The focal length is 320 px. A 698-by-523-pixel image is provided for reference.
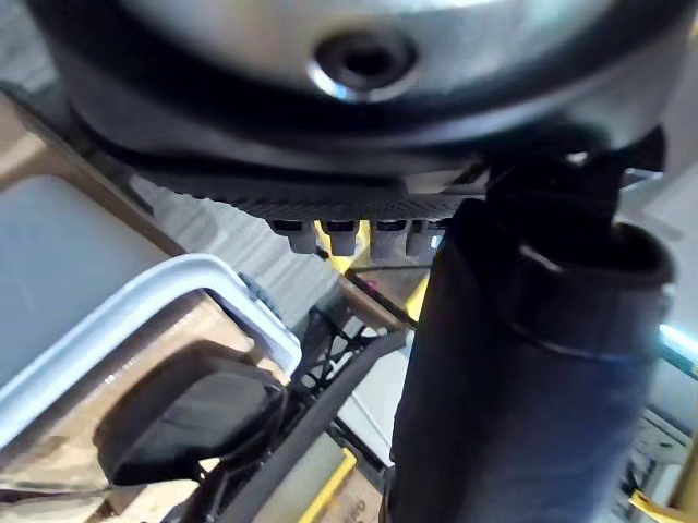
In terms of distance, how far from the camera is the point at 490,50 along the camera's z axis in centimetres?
3.9

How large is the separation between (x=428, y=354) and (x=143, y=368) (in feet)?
1.046

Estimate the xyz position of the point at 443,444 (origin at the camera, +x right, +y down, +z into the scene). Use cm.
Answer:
(1.5, 3.2, 6.2)

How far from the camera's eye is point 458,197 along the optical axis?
0.212 ft

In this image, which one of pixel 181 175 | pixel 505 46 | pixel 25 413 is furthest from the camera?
pixel 25 413

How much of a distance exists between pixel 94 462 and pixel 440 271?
1.307 ft

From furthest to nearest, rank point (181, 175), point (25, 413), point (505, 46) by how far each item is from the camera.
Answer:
1. point (25, 413)
2. point (181, 175)
3. point (505, 46)

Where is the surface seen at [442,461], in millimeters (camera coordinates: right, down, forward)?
(15, 35, 63)

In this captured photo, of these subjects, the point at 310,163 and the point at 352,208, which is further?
the point at 352,208

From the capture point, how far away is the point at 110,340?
256mm

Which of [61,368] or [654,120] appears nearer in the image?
[654,120]

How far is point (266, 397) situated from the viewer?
0.462 metres

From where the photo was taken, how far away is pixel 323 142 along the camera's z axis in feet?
0.163

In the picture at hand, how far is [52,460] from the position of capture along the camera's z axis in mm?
265

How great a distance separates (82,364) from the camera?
0.251 m

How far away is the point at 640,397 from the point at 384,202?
5.4 cm

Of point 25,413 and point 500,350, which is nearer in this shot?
point 500,350

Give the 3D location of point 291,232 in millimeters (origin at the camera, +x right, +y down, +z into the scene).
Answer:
(-25, -16, 114)

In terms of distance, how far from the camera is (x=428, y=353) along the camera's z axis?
0.066 m

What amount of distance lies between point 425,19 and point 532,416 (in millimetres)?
56

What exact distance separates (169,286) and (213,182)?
255 millimetres

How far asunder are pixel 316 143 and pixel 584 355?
0.049 meters

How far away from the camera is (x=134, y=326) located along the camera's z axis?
262mm
